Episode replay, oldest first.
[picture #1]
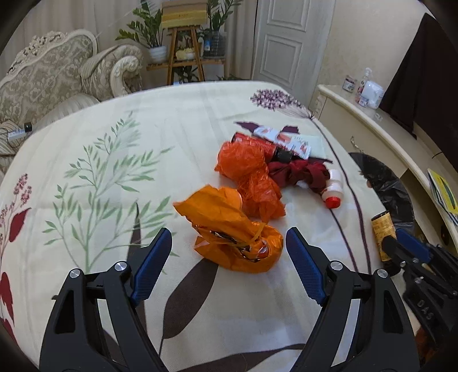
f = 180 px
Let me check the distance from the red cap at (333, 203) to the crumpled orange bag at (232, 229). 4.7 inches
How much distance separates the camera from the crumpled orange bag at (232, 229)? 4.0 inches
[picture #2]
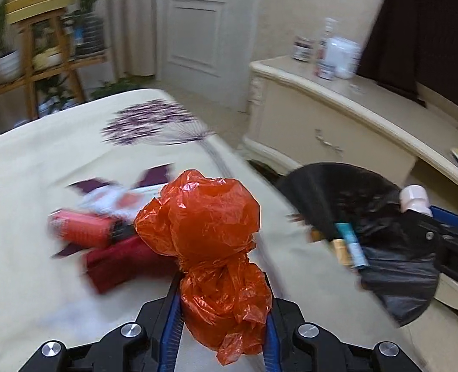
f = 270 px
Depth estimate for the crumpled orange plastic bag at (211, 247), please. 3.7 inches
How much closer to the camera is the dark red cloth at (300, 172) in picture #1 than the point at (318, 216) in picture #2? 8.9 inches
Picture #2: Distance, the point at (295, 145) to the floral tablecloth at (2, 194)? 37.6 inches
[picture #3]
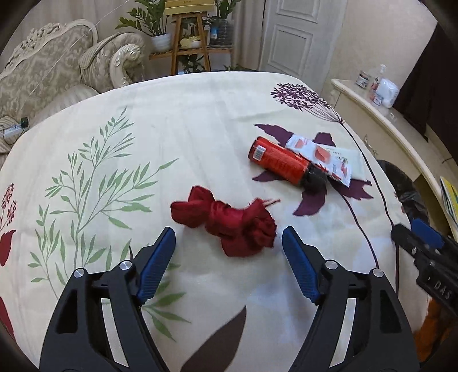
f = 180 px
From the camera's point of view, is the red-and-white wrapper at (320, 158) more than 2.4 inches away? yep
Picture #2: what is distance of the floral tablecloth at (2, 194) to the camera 8.0 inches
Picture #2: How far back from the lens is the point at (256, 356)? 5.2 inches
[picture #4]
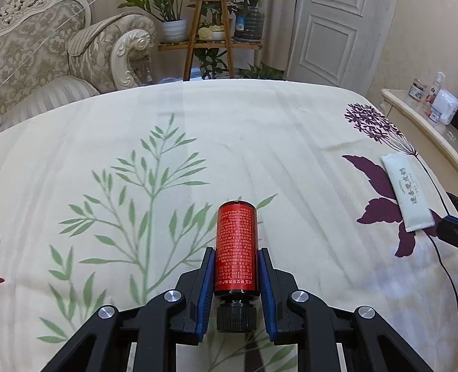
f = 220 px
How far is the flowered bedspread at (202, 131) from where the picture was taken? 8.7 inches
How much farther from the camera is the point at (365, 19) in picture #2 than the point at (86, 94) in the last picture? 13.2 inches
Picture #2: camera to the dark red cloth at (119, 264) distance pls 5.8 inches
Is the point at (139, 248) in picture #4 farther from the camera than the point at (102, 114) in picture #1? nope
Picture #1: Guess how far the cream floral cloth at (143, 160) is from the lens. 7.7 inches
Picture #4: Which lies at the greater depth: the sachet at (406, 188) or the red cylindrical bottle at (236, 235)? the sachet
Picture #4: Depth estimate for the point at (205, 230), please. 5.8 inches
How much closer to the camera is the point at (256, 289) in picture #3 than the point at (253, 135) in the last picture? 4.6 inches
